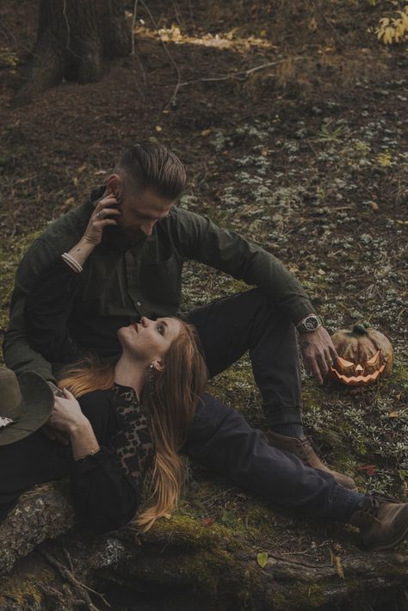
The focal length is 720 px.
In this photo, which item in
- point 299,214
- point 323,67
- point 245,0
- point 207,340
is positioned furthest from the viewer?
point 245,0

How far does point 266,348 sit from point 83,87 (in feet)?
19.0

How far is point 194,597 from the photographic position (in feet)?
12.3

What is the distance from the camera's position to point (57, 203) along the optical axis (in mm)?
7266

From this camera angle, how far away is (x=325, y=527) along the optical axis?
3.82m

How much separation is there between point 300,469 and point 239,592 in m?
0.69

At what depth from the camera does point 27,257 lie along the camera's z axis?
13.1ft

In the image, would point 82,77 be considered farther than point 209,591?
Yes

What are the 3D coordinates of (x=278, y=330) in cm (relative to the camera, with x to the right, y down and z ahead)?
(43, 14, 419)

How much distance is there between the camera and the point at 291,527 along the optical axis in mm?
3811

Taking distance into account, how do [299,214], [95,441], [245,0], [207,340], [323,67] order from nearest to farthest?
[95,441], [207,340], [299,214], [323,67], [245,0]

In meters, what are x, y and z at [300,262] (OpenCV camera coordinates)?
(0.83, -0.37, 6.13)

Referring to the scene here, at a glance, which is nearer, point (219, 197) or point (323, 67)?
point (219, 197)

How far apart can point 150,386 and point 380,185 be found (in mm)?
4109

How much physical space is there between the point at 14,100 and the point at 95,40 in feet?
4.06

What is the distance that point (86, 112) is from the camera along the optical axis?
8.47 metres

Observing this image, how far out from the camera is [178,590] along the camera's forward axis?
12.4 ft

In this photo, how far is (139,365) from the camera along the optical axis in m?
3.84

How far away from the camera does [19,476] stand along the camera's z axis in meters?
3.35

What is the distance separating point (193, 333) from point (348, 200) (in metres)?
3.33

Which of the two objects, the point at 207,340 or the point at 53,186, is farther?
the point at 53,186

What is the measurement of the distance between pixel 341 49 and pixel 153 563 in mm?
7400

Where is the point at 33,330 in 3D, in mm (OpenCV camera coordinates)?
(-931, 134, 3914)
